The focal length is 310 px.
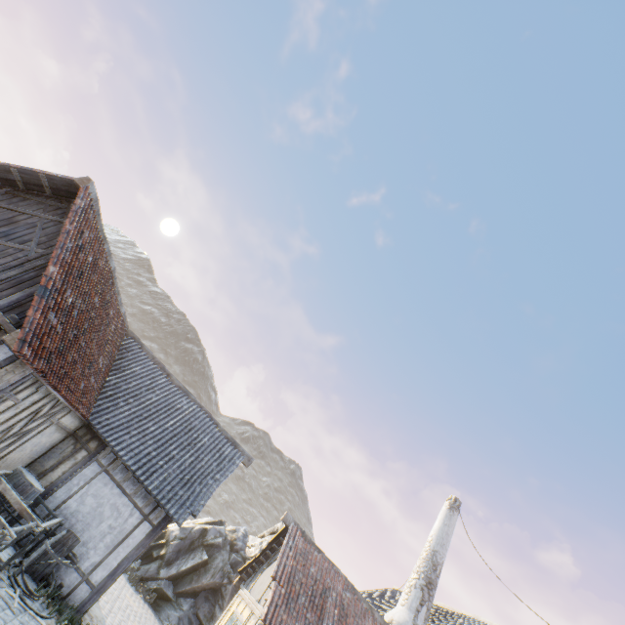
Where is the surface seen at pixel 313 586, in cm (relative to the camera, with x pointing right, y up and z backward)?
(5, -1005, -1146)

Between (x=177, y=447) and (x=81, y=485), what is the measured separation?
8.98 feet

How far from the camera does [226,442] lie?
1263 centimetres

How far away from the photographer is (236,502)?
7231 cm

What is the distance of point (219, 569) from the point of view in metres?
16.6

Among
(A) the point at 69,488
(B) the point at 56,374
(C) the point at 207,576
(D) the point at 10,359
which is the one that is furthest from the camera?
(C) the point at 207,576

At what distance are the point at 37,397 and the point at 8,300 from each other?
2.30 meters

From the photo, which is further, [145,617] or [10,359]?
[145,617]

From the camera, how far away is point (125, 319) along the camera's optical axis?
42.0 feet

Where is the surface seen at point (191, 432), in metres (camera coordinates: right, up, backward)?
(-4.56, -4.53, -11.83)

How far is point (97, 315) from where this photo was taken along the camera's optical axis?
355 inches

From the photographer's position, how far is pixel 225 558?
56.9 feet

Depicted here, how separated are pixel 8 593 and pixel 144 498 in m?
3.33

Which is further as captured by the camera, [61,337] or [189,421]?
[189,421]

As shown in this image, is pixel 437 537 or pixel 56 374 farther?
pixel 437 537

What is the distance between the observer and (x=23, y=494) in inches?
313

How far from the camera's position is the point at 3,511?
23.9 ft

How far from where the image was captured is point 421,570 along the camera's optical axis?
13.8 meters

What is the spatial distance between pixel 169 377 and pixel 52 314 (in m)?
7.50

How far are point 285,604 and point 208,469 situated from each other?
4920 millimetres

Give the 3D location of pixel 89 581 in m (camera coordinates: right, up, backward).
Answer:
(-6.06, -7.30, -8.48)

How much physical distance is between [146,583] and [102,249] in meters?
16.6

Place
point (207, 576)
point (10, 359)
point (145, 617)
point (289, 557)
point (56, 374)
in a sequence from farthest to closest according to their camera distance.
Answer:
1. point (207, 576)
2. point (145, 617)
3. point (289, 557)
4. point (56, 374)
5. point (10, 359)
